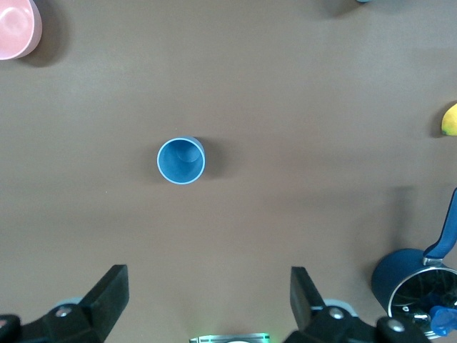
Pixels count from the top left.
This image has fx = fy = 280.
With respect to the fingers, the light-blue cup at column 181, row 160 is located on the left.
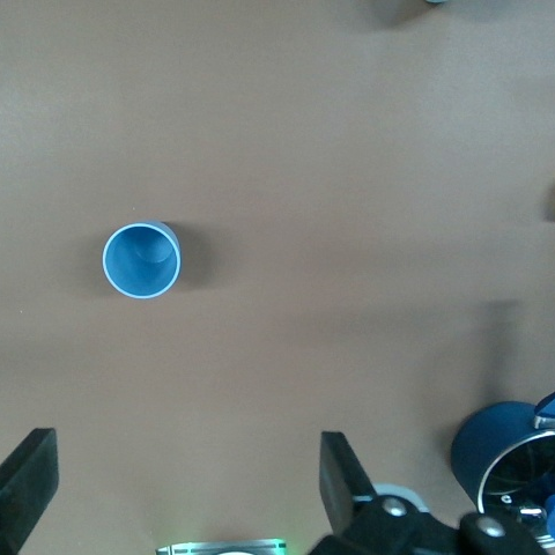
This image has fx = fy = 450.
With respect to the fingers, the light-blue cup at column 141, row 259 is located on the left.
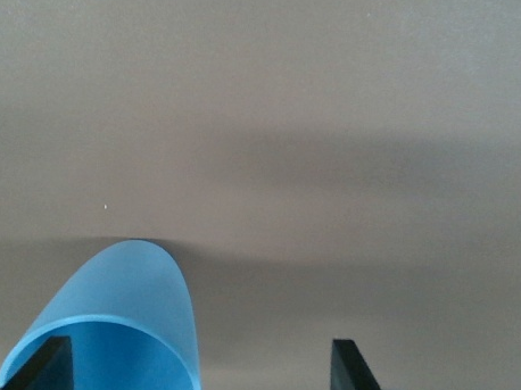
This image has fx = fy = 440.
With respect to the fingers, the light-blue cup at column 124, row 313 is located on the left.
